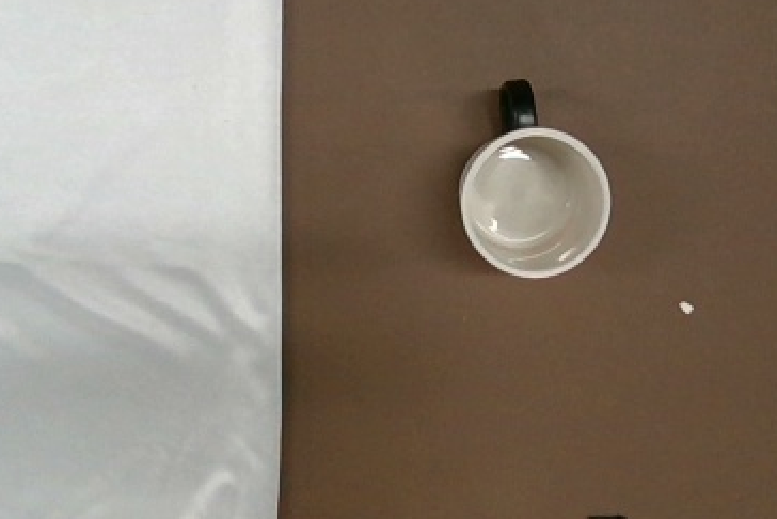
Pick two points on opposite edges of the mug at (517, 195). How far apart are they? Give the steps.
Real size ≈ 10.4 cm
Edges: (470, 240), (578, 140)
Size in pixels = sqrt((578 - 470)^2 + (240 - 140)^2) = 147 px
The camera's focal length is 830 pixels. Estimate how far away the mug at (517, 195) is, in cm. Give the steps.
Distance = focal length * real size / size in pixels = 830 * 10.4 / 147 = 58.7 cm
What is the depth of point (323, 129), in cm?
60.0
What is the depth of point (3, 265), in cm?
61.5
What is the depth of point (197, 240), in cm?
61.1
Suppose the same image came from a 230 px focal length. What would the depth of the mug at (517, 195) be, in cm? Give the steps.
Distance = focal length * real size / size in pixels = 230 * 10.4 / 147 = 16.3 cm
